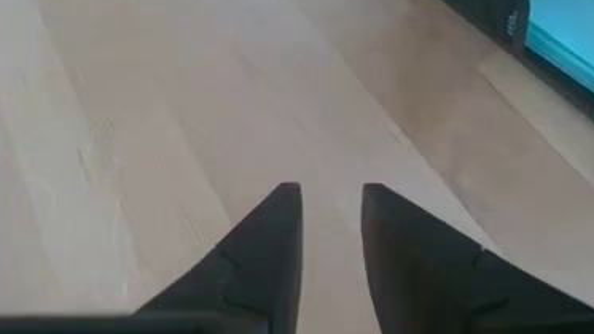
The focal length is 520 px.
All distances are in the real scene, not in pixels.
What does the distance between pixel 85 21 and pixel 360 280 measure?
0.241 metres

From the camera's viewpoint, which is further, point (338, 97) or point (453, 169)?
point (338, 97)

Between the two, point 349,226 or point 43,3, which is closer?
point 349,226

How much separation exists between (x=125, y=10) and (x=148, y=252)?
160mm

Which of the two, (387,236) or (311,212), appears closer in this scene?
(387,236)

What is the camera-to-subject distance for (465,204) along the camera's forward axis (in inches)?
8.86

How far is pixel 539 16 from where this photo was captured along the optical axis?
0.747ft

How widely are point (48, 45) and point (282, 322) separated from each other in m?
0.319

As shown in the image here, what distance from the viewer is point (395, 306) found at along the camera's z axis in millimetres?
86

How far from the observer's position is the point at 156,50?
0.988ft

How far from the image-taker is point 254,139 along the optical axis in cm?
26.3

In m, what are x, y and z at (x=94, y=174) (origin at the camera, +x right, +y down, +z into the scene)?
(-0.110, 0.004, 0.281)

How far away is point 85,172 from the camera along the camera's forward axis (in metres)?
0.283

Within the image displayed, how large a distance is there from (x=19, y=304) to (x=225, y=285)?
0.808 ft

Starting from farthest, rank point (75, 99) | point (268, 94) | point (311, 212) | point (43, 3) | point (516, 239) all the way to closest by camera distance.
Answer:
point (43, 3), point (75, 99), point (268, 94), point (311, 212), point (516, 239)

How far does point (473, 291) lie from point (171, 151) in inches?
9.00

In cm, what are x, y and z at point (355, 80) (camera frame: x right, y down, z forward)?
(3.0, -4.4, 26.0)

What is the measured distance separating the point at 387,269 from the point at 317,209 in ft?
0.502

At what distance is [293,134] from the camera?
0.258m

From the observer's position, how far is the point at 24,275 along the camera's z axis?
27.0 centimetres

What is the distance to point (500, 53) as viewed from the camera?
0.245m

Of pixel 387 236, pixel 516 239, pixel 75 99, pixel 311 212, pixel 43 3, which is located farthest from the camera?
pixel 43 3

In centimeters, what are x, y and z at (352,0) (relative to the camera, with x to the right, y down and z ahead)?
(3.1, -9.2, 27.8)
